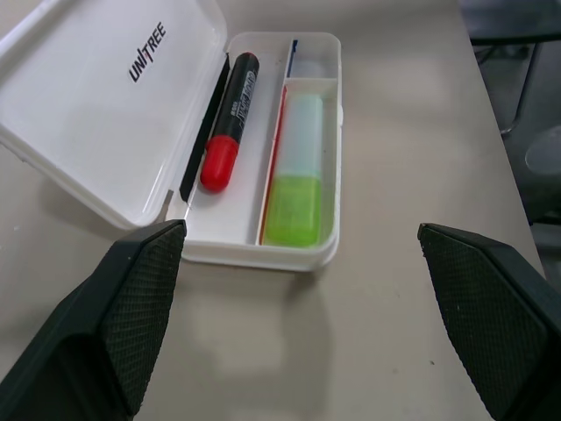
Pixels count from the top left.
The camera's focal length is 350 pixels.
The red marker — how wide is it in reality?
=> 1.7 centimeters
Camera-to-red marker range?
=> 19.4 centimeters
